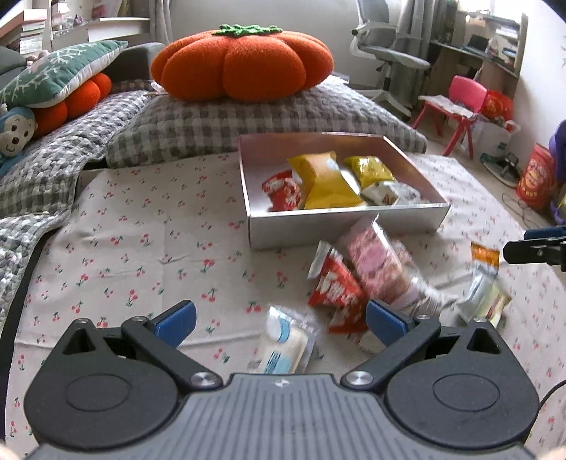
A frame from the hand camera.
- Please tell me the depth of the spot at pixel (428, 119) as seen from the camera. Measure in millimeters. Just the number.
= 1644
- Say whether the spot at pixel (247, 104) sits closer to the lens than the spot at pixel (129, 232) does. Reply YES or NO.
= NO.
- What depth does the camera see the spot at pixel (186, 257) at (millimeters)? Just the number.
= 269
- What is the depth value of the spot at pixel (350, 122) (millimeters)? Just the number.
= 447
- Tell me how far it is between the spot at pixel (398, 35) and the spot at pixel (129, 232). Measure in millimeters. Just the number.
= 2353
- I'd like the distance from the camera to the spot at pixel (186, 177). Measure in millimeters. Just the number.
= 372
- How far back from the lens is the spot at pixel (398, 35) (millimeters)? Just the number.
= 1496
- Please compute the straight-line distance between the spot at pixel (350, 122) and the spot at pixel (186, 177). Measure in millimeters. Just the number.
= 309
